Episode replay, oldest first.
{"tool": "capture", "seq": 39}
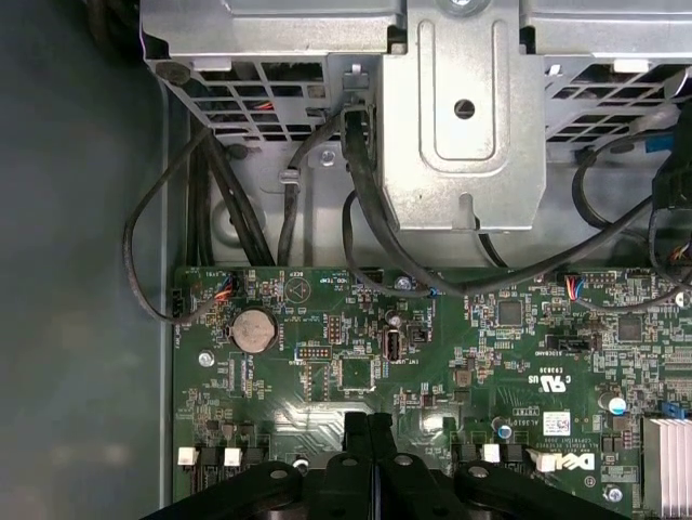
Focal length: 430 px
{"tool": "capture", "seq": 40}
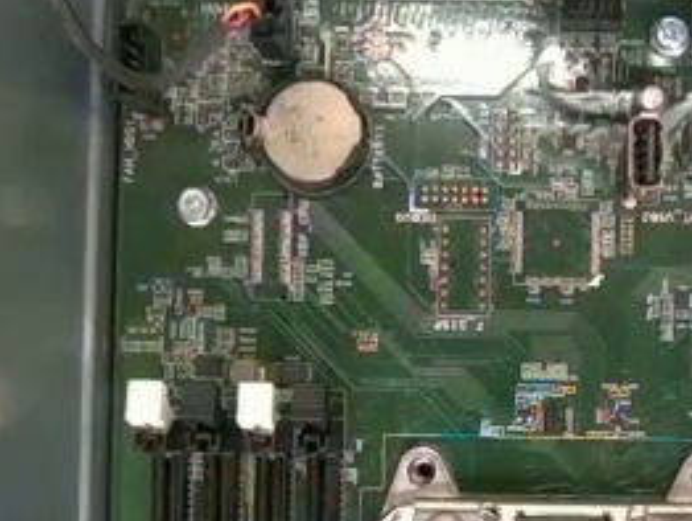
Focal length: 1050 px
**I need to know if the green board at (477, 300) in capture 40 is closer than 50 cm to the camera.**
Yes

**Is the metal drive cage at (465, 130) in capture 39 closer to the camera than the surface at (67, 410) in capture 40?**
Yes

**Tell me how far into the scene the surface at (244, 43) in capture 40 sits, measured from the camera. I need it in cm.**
22.5

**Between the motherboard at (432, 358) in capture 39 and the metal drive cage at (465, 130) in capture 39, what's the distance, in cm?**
11.7

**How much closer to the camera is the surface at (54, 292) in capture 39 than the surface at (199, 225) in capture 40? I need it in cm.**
9.3

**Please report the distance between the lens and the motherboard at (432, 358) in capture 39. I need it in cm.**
20.6

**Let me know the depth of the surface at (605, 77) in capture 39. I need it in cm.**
14.5

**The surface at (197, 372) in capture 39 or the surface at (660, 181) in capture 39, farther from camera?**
surface at (197, 372) in capture 39

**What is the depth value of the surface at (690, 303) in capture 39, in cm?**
20.5

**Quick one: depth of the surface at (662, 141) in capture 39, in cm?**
19.3

